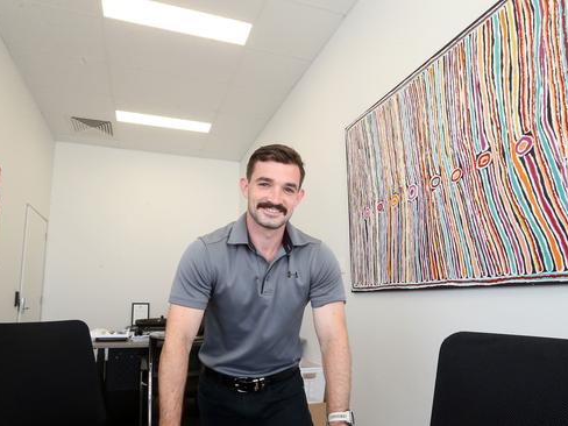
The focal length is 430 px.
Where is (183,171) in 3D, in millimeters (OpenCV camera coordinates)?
(-1255, -513, 5306)

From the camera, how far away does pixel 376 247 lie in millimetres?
2266

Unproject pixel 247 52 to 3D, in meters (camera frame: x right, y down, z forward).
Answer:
(-0.27, -1.17, 3.15)

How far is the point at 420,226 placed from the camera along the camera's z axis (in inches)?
75.5

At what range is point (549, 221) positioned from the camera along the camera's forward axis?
1320 millimetres

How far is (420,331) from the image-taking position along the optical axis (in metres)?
1.91

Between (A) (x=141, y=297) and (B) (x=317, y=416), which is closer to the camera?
(B) (x=317, y=416)

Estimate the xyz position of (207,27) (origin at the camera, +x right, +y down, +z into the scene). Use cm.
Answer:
(-51, -124, 286)

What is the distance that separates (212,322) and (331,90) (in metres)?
2.03

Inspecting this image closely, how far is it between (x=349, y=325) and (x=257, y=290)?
1.28 metres

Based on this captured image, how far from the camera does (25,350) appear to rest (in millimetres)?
1410

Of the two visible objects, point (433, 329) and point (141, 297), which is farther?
point (141, 297)

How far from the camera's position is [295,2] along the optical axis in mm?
2642

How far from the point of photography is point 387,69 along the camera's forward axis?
7.59 ft

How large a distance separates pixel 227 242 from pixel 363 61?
5.35 feet

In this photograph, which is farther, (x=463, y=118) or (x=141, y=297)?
(x=141, y=297)

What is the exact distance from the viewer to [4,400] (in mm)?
1295

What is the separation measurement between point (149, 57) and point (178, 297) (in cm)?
242

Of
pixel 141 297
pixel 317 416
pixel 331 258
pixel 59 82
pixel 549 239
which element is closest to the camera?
pixel 549 239

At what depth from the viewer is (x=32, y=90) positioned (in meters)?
3.62

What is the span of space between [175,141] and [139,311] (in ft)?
6.26

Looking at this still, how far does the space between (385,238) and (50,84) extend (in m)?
3.06

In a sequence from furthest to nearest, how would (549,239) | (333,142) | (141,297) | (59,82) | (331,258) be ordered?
1. (141,297)
2. (59,82)
3. (333,142)
4. (331,258)
5. (549,239)
